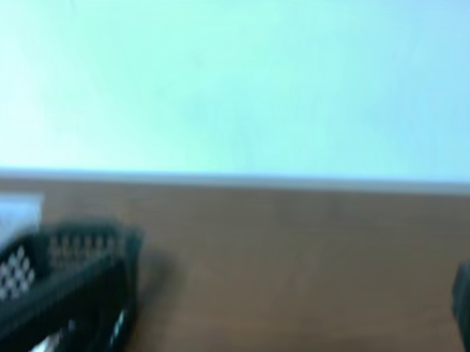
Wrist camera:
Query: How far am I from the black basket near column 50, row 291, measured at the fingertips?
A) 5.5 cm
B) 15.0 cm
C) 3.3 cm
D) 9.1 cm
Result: A) 5.5 cm
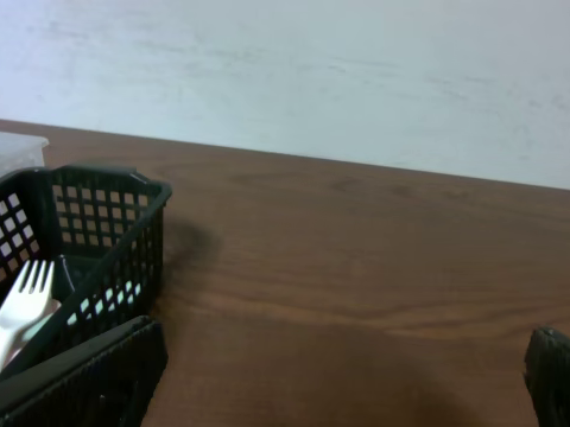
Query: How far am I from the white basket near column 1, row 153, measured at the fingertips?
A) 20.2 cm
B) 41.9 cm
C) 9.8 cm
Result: B) 41.9 cm
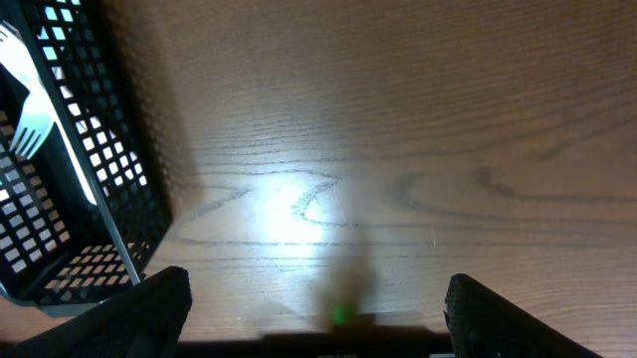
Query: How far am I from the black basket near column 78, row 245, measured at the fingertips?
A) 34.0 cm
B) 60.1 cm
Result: A) 34.0 cm
